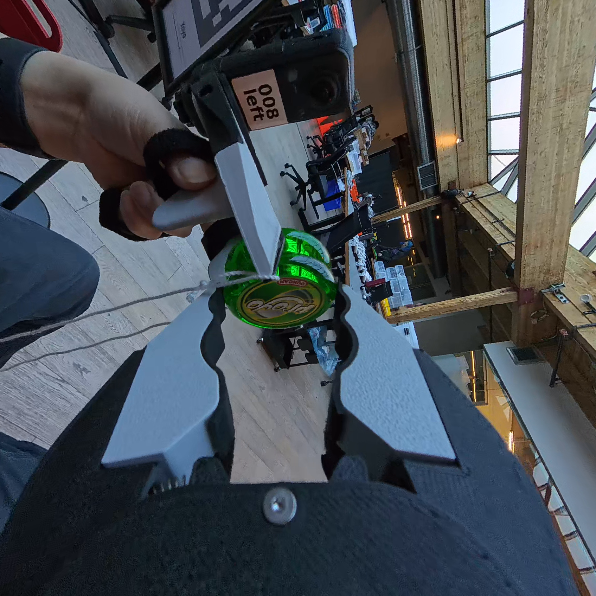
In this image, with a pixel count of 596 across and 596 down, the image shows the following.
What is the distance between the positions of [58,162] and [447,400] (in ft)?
3.37

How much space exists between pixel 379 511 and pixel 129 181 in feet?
0.72

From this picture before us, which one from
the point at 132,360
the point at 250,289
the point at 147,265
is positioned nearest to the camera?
the point at 132,360

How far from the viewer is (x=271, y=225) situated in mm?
122

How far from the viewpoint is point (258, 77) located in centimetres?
18.9

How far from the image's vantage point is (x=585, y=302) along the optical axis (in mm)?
4337

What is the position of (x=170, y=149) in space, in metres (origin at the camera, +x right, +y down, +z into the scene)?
(-0.062, -0.071, 0.137)

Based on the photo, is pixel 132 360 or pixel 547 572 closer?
pixel 547 572

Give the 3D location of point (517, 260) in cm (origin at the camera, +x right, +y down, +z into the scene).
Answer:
(343.1, -58.3, 469.9)

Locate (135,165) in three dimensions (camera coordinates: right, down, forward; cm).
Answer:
(-10.7, -8.6, 18.3)

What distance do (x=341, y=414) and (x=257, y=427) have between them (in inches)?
79.14

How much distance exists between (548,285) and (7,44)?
6.22 m

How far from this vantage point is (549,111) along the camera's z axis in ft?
11.52

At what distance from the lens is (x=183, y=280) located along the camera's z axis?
154.0 cm

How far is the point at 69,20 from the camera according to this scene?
4.134 ft

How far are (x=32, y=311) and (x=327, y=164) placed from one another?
388.4 centimetres

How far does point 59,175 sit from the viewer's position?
1.04 meters

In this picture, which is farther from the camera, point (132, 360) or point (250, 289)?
point (250, 289)

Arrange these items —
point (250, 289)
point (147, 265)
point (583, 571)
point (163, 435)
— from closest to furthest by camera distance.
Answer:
point (163, 435), point (250, 289), point (147, 265), point (583, 571)

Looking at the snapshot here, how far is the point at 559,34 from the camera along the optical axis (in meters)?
3.14

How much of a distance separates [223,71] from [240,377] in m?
1.79

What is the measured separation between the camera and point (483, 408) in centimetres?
509.6

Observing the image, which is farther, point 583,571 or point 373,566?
point 583,571
